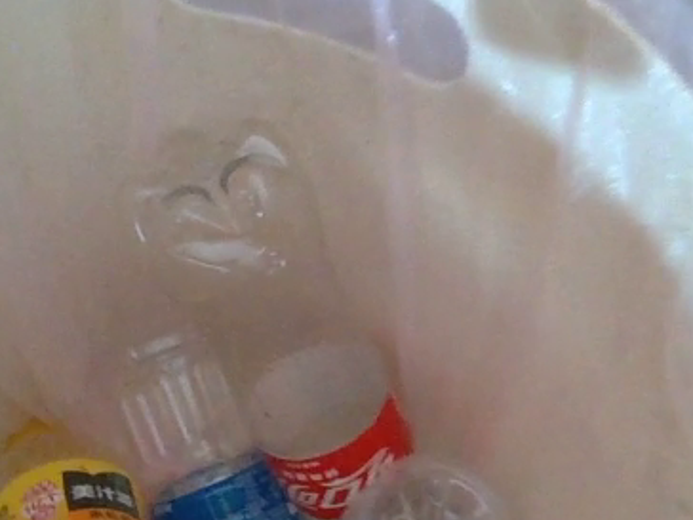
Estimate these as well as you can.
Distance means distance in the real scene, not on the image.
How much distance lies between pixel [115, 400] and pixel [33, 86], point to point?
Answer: The vector from pixel [115, 400] to pixel [33, 86] has a length of 14.8 cm.
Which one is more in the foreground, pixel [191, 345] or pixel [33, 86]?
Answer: Comparing pixel [191, 345] and pixel [33, 86], the smaller distance from the camera belongs to pixel [33, 86].
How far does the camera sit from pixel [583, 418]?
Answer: The range from the camera to pixel [583, 418] is 21.3 cm.
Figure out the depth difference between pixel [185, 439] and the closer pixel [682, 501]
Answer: The depth of pixel [185, 439] minus the depth of pixel [682, 501] comes out to 17.0 cm.
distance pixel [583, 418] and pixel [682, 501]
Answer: The distance from pixel [583, 418] to pixel [682, 501] is 5.2 cm.
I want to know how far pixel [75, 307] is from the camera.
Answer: Looking through the camera, pixel [75, 307] is about 29.4 cm away.
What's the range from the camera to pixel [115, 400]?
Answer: Seen from the camera, pixel [115, 400] lies at a depth of 32.2 cm.
